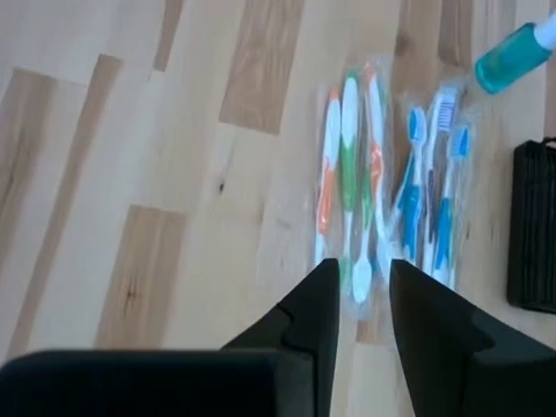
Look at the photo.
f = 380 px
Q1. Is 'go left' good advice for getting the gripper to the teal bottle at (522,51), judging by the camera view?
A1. No

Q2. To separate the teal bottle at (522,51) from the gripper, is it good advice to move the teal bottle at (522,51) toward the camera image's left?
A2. No

